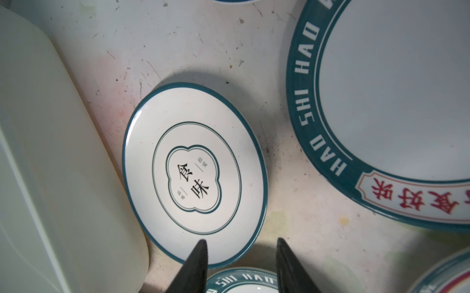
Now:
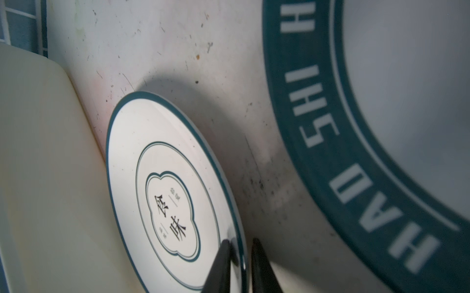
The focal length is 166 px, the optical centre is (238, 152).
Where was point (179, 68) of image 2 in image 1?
[212, 70]
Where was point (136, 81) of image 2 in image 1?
[163, 70]
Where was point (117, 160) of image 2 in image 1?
[135, 133]
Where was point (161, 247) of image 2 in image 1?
[175, 206]
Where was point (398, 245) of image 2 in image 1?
[333, 166]
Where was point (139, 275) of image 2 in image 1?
[147, 232]
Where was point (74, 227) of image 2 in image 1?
[86, 190]
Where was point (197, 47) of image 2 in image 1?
[231, 60]
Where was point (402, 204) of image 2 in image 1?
[335, 151]
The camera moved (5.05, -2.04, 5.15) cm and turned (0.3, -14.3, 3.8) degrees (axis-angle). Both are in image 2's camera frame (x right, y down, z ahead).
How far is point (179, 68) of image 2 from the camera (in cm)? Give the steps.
Match in image 1: (212, 70)
Lens distortion: small
Without the rotation = (212, 70) rotated by (-0.3, 14.3, -3.8) degrees = (248, 73)
Parallax in x = 248 - 179 = 69 px
Pixels from centre = 248 - 238 = 10 px
Depth = (focal length * move right - pixels from centre * move ahead) / parallax = (166 * 5.05 - 10 * 5.15) / 69 = (838.3 - 51.5) / 69 = 786.8 / 69 = 11.4 cm
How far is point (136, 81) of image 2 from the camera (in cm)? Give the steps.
Match in image 1: (163, 70)
Lens distortion: small
Without the rotation = (163, 70) rotated by (-0.3, 14.3, -3.8) degrees = (204, 81)
Parallax in x = 204 - 136 = 68 px
Pixels from centre = 204 - 238 = -34 px
Depth = (focal length * move right - pixels from centre * move ahead) / parallax = (166 * 5.05 - (-34) * 5.15) / 68 = (838.3 - (-175.1)) / 68 = 1013.4 / 68 = 14.9 cm
